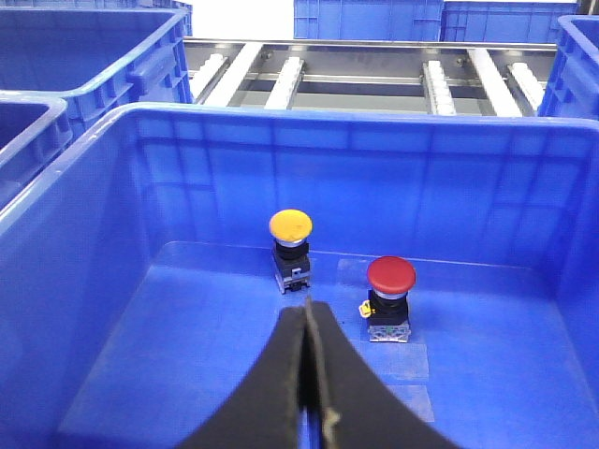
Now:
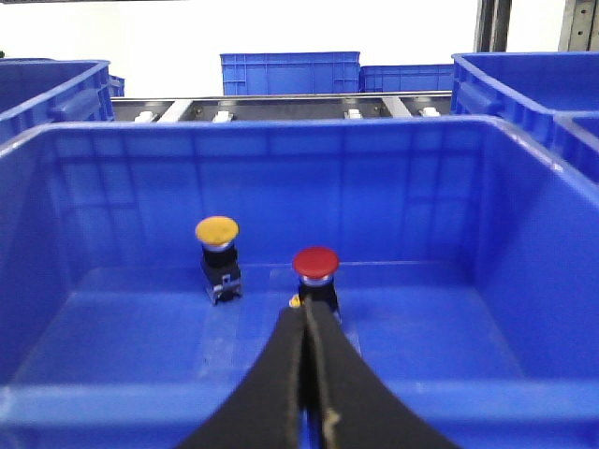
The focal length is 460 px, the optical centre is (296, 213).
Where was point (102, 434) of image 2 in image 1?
out of view
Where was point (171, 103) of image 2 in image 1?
[242, 46]
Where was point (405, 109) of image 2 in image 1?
[492, 65]
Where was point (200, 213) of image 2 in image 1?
[274, 198]
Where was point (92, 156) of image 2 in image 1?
[172, 139]
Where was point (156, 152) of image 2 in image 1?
[235, 140]
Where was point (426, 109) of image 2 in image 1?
[516, 65]
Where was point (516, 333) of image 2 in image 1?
[597, 368]
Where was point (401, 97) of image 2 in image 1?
[490, 50]
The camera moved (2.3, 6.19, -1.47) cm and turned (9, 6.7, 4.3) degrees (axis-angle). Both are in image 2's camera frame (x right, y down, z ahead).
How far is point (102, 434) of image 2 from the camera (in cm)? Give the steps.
In image 1: out of view, so can't triangulate
Estimated depth ≈ 15.8 cm
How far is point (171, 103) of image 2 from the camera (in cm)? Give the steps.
In image 1: (242, 46)
Lens distortion: small
With the camera's turn undone = (242, 46) rotated by (-9, -6.7, -4.3) degrees = (180, 128)
Shift in y = 128 − 103 = 25 px
Pixels from centre = 128 − 213 = -85 px
Depth = (focal length × move down − pixels from centre × move ahead) / shift = (460 × 6.19 − (-85) × (-1.47)) / 25 = (2847.4 − 124.95) / 25 = 2722.45 / 25 = 108.9 cm
